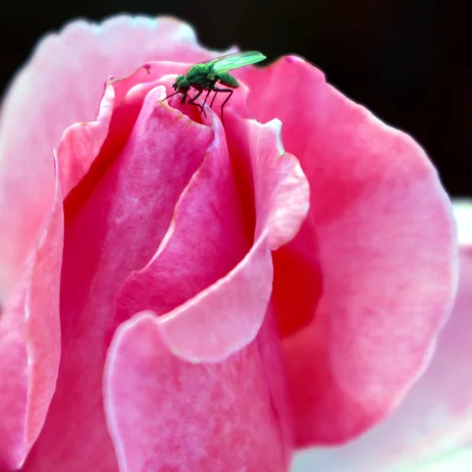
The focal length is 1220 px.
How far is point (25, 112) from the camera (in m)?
0.132
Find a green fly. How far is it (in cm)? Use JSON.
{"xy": [213, 79], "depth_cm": 11.0}
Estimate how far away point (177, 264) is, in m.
0.101
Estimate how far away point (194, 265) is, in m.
0.102
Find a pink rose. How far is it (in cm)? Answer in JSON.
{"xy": [196, 261], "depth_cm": 10.2}
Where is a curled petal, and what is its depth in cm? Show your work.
Location: (360, 255)
Edges: (314, 68), (375, 420)
Span in the image = sqrt((375 - 314)^2 + (420 - 68)^2) = 357 px
Physical span ≈ 3.4 cm
Distance = focal length * physical span / span in the image = 1220 * 3.4 / 357 = 11.6 cm
